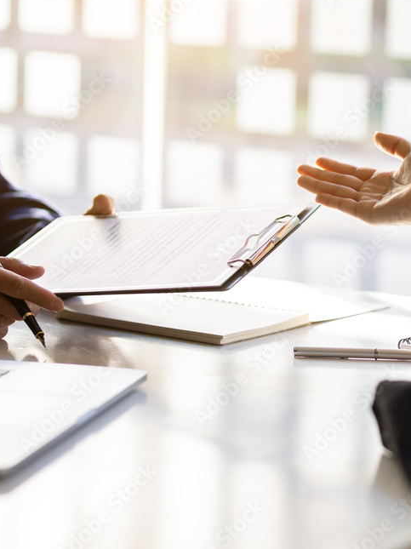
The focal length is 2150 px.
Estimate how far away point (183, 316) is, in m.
1.369
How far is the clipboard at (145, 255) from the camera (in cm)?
133.5
